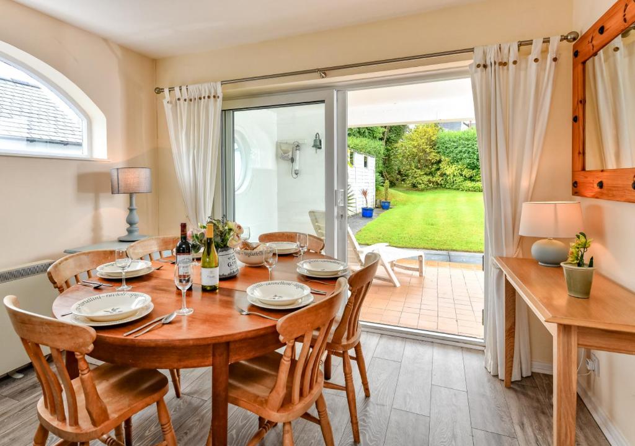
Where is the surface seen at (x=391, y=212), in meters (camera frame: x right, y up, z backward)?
(1.34, 0.18, -6.30)

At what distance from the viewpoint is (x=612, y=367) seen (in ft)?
5.89

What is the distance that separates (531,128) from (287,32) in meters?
2.04

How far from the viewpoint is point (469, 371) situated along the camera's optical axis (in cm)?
242

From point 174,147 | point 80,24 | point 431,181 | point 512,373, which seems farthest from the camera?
point 431,181

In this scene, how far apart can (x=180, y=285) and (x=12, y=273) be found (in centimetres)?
176

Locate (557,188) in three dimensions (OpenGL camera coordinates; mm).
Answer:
(1607, 231, -2344)

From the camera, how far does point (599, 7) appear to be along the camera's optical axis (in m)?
1.92

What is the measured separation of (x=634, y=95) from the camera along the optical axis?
1568mm

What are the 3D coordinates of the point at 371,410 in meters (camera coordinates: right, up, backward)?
(0.31, -1.07, -1.99)

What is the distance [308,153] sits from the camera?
3219 mm

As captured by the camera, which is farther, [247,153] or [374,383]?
[247,153]

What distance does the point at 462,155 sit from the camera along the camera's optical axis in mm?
5973

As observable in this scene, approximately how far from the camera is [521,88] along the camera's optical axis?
2305 millimetres

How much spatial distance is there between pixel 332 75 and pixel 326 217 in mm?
1189

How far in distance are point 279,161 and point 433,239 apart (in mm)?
3906

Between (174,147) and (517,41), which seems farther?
(174,147)

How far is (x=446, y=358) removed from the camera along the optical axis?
103 inches

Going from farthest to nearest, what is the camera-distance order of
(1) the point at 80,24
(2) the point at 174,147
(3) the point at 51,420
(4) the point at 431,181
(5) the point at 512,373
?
(4) the point at 431,181
(2) the point at 174,147
(1) the point at 80,24
(5) the point at 512,373
(3) the point at 51,420

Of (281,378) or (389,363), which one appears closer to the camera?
(281,378)

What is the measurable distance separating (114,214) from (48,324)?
2.44m

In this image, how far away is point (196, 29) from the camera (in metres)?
2.91

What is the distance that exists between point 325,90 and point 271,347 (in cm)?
240
